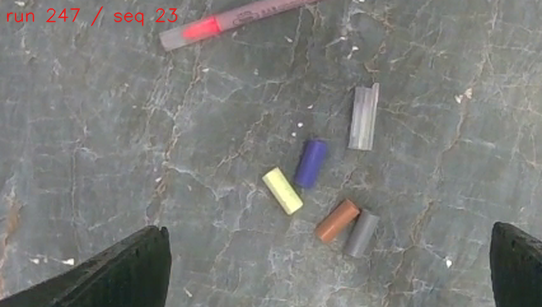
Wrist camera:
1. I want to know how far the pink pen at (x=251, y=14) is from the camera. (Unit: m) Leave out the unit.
0.357
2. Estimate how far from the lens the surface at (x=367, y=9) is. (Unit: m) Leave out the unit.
0.352
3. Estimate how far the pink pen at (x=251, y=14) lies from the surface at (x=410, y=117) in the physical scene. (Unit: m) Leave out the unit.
0.121
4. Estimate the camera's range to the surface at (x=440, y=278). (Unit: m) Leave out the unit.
0.347
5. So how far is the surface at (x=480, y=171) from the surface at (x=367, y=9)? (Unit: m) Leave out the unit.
0.127
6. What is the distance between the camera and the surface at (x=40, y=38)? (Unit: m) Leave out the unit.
0.392
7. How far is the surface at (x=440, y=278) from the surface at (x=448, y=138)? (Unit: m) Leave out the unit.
0.091
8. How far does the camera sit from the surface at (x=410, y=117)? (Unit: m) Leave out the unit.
0.349
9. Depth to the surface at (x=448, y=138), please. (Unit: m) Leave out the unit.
0.345
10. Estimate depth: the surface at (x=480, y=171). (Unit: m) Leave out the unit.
0.341
